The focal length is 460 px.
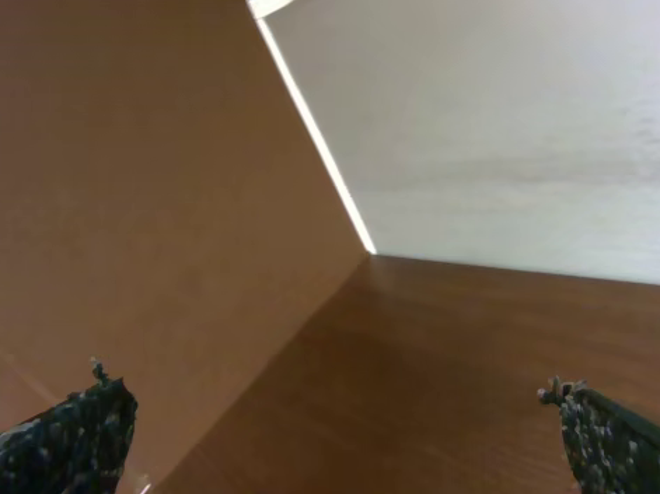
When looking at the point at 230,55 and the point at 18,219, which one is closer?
the point at 18,219

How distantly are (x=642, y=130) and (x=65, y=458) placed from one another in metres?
0.435

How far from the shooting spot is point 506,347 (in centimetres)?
44.7

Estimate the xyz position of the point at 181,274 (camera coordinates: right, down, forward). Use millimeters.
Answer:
(-159, 30, 500)

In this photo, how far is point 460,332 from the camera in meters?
0.493

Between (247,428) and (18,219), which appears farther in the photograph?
(247,428)

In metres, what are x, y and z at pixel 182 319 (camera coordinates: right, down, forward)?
(-0.159, 0.079, 0.504)

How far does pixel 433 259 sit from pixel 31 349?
1.515ft

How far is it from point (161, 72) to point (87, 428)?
0.469 meters

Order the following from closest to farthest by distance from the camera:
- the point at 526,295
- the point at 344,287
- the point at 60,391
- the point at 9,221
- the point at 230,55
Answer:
the point at 9,221, the point at 60,391, the point at 526,295, the point at 230,55, the point at 344,287

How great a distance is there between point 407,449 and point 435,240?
0.923 ft

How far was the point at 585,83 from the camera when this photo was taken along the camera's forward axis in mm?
368

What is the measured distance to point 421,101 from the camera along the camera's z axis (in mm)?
483

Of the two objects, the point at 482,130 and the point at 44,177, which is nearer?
the point at 44,177

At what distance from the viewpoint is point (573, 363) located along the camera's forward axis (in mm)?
399

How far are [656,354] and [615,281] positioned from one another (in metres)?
0.102

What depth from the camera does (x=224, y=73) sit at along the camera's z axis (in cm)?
52.5

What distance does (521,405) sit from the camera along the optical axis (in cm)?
38.9

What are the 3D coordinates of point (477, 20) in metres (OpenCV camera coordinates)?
(0.131, -0.201, 0.394)

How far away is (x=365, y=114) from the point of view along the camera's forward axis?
1.783 ft

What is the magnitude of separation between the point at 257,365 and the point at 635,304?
0.425 meters

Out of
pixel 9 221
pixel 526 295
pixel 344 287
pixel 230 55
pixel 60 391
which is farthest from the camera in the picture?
pixel 344 287

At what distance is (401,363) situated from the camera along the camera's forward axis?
493mm
